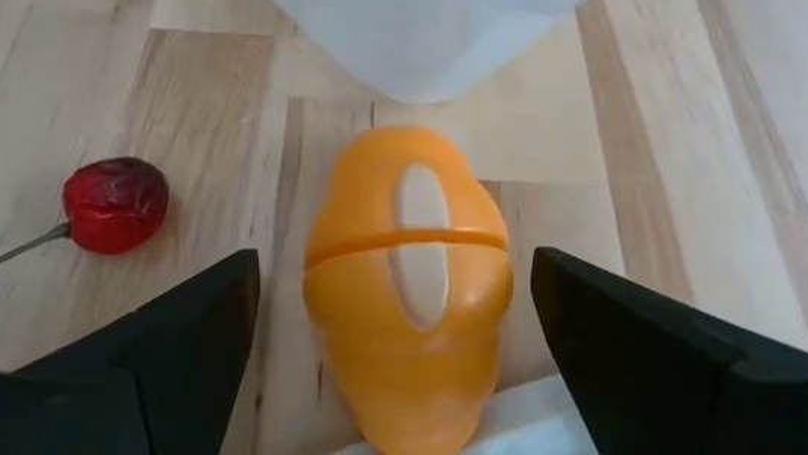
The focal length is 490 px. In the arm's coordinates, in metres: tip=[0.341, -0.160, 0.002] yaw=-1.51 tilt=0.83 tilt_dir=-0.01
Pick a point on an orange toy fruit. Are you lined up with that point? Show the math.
Orange toy fruit: at (408, 287)
Spot straight below the gripper: (403, 268)
Offset right in the image ≈ -0.004 m
Offset up in the image ≈ -0.010 m
Image right, in the arm's axes = (cos(yaw), sin(yaw)) = (cos(-1.51), sin(-1.51)) = (0.061, -0.998)
Image up, in the arm's axes = (-sin(yaw), cos(yaw)) = (0.998, 0.061)
Move = offset right * image right + offset up * image up = -0.004 * (0.061, -0.998) + (-0.010) * (0.998, 0.061) = (-0.010, 0.003) m
Goal = tip + move = (0.341, -0.160) + (-0.010, 0.003) = (0.331, -0.157) m
Length of the move = sqrt((-0.010)^2 + 0.003^2) = 0.010 m
Lined up (within 0.02 m)? 0.010 < 0.02, so yes
